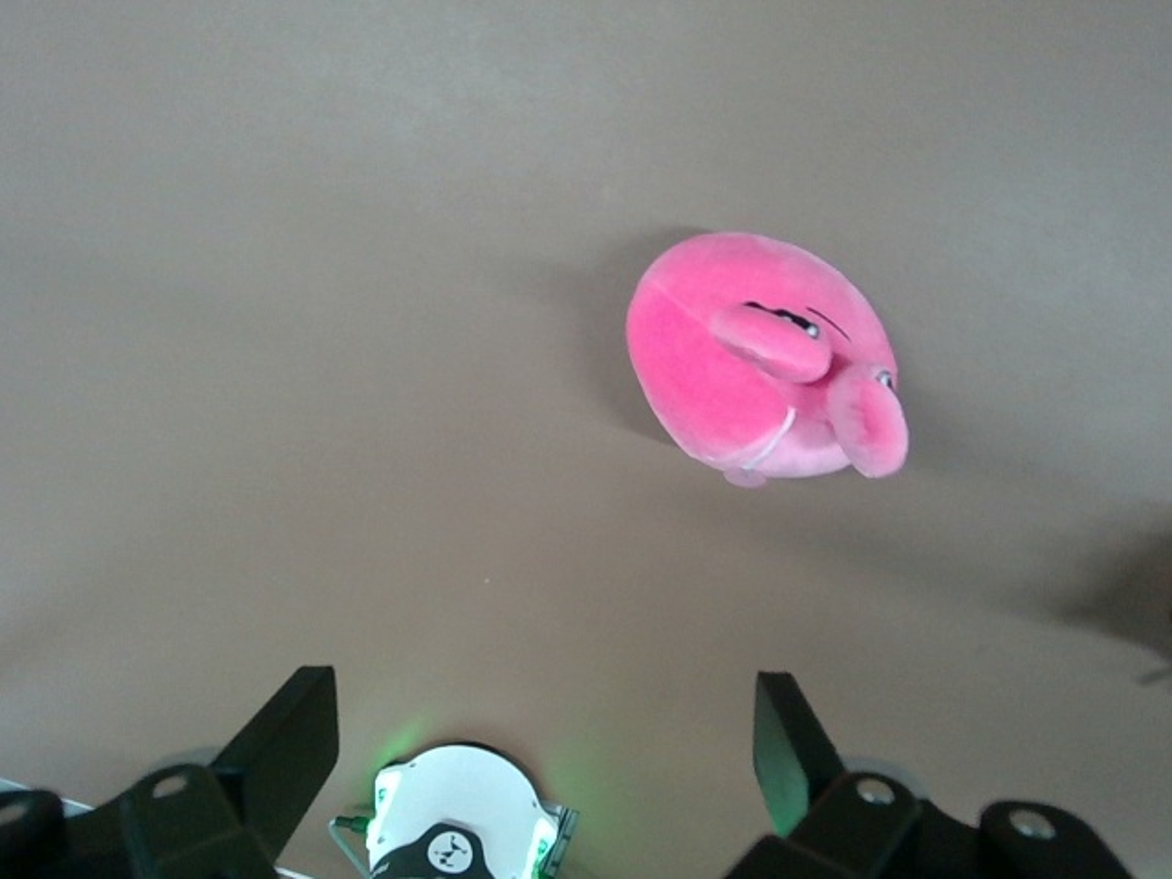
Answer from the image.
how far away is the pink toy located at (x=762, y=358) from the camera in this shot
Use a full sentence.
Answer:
The estimated depth of the pink toy located at (x=762, y=358) from the camera is 36.3 centimetres.
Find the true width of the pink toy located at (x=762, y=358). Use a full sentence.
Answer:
The true width of the pink toy located at (x=762, y=358) is 16.4 centimetres.
